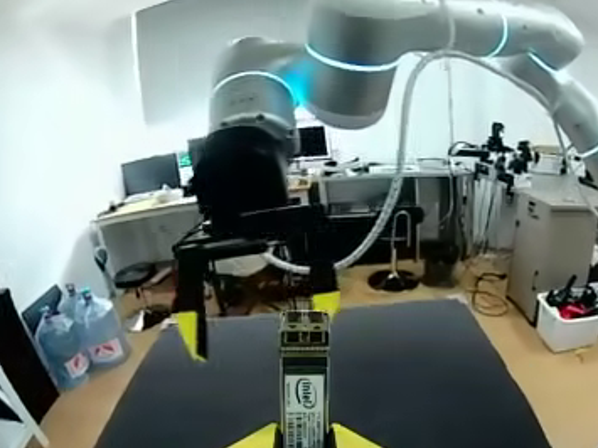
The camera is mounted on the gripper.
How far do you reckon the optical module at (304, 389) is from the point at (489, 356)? Approx. 56 centimetres
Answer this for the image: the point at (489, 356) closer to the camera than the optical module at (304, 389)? No
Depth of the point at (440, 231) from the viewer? Approx. 279 centimetres
